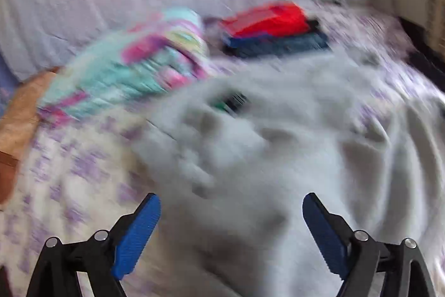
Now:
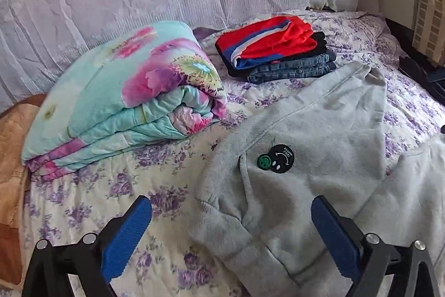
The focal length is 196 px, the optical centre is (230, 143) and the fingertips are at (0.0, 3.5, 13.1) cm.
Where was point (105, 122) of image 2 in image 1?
[105, 77]
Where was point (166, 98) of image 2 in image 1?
[153, 58]
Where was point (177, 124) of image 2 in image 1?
[161, 81]
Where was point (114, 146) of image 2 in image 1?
[111, 97]
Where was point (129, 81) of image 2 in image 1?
[127, 45]
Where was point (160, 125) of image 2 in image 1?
[147, 81]
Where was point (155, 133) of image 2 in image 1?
[143, 87]
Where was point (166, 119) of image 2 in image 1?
[152, 76]
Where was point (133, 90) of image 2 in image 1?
[130, 52]
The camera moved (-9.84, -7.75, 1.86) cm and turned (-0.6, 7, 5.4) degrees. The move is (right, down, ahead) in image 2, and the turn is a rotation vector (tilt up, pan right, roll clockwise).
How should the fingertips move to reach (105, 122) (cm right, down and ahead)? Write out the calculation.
Match in image 1: (105, 77)
Lens distortion: too large to triangulate
Depth ≈ 27.1 cm
Right of the camera ≈ -20.5 cm
Down from the camera ≈ -3.5 cm
From the fingertips = (right, down, depth) - fingertips = (-20.5, -3.5, 27.1) - (0.0, 3.5, 13.1) = (-20.5, -7.0, 14.0) cm
Would the fingertips close on that exact spot? no
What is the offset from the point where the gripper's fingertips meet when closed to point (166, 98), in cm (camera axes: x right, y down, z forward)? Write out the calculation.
Match in image 1: (153, 58)
Lens distortion: too large to triangulate
Depth ≈ 28.4 cm
Right of the camera ≈ -9.9 cm
Down from the camera ≈ -7.0 cm
From the fingertips = (right, down, depth) - fingertips = (-9.9, -7.0, 28.4) - (0.0, 3.5, 13.1) = (-9.9, -10.5, 15.3) cm
Would the fingertips close on that exact spot? no
